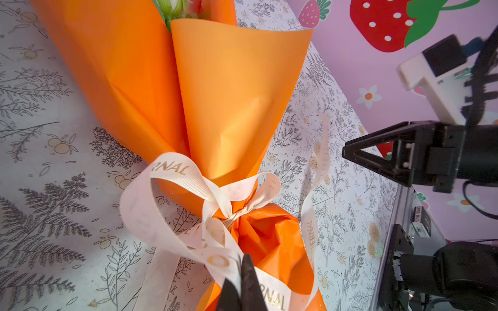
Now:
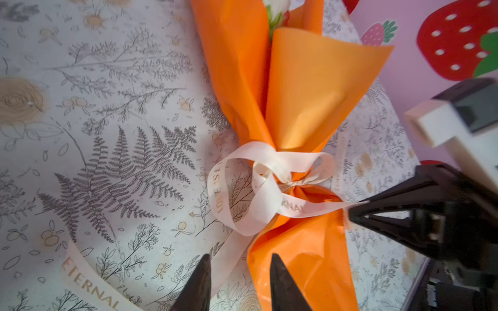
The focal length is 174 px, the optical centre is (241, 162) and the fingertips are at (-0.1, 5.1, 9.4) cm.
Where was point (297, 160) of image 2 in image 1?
[235, 190]
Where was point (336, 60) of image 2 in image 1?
[251, 56]
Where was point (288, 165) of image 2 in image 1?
[226, 197]
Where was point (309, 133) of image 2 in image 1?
[241, 151]
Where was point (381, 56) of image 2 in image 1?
[302, 42]
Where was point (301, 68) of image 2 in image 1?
[211, 71]
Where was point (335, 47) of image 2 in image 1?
[248, 38]
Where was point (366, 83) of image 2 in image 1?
[291, 78]
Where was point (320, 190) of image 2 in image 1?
[269, 212]
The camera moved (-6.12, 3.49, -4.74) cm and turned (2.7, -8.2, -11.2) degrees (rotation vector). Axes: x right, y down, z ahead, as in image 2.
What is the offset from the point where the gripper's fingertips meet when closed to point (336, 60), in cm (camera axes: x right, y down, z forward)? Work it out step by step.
Match in image 1: (251, 56)
Lens distortion: small
With the camera's turn undone = (251, 56) rotated by (-2.7, 8.2, 11.2) degrees = (295, 71)
Disparity in x = 295 - 336 = -41 px
Pixels from centre = 295 - 241 = 54 px
Depth = (focal length * move right - pixels from centre * move ahead) / disparity = (174 * (-6.12) - 54 * (-4.74)) / (-41) = (-1064.88 - (-255.96)) / (-41) = -808.92 / (-41) = 19.7 cm
Right of the camera ~ 10.8 cm
Down from the camera ~ -10.9 cm
Offset = (right, down, depth) - fingertips = (10.8, -10.9, 19.7) - (-0.1, 5.1, 9.4) = (10.9, -16.0, 10.3) cm
Between the fingers? no
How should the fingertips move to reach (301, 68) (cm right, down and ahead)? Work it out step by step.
Match in image 1: (211, 71)
Lens distortion: small
With the camera's turn undone = (211, 71) rotated by (-2.7, 8.2, 11.2) degrees = (253, 80)
Disparity in x = 253 - 301 = -48 px
Pixels from centre = 253 - 241 = 12 px
Depth = (focal length * move right - pixels from centre * move ahead) / disparity = (174 * (-6.12) - 12 * (-4.74)) / (-48) = (-1064.88 - (-56.88)) / (-48) = -1008 / (-48) = 21.0 cm
Right of the camera ~ 7.2 cm
Down from the camera ~ -10.7 cm
Offset = (right, down, depth) - fingertips = (7.2, -10.7, 21.0) - (-0.1, 5.1, 9.4) = (7.3, -15.8, 11.6) cm
Between the fingers? no
